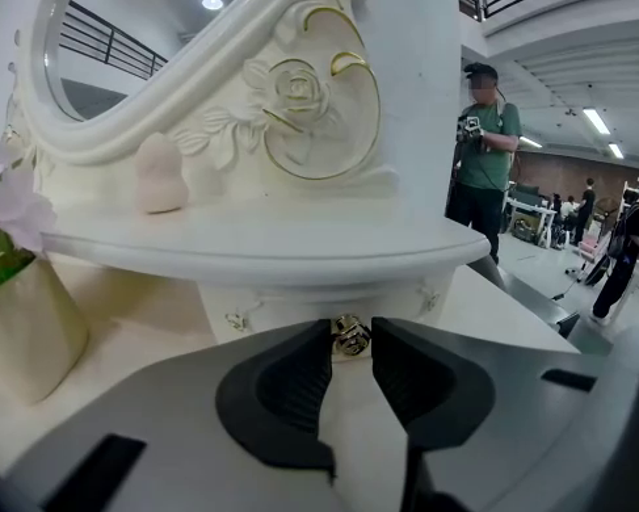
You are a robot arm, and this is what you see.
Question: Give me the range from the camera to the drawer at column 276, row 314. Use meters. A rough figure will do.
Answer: The depth of the drawer at column 276, row 314 is 0.11 meters.

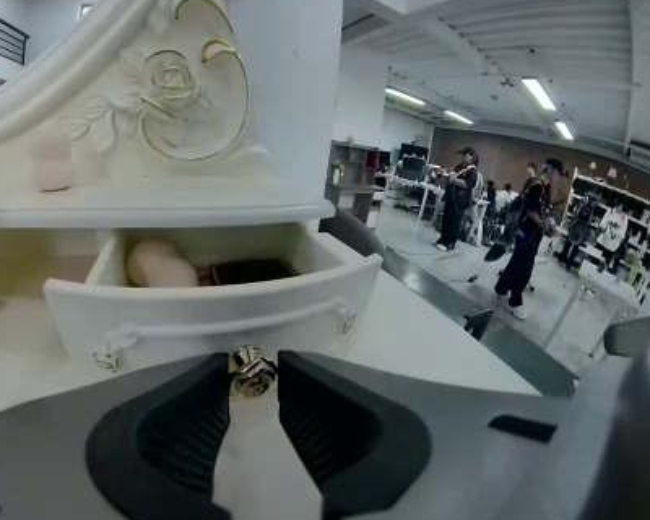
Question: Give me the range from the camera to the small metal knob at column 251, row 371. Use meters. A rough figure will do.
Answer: The depth of the small metal knob at column 251, row 371 is 0.10 meters.

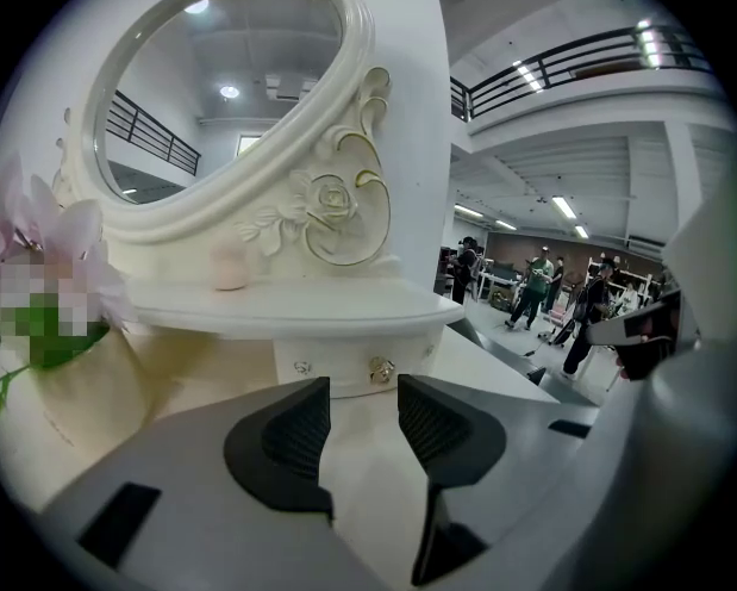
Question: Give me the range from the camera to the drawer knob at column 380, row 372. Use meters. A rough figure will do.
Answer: The depth of the drawer knob at column 380, row 372 is 0.15 meters.

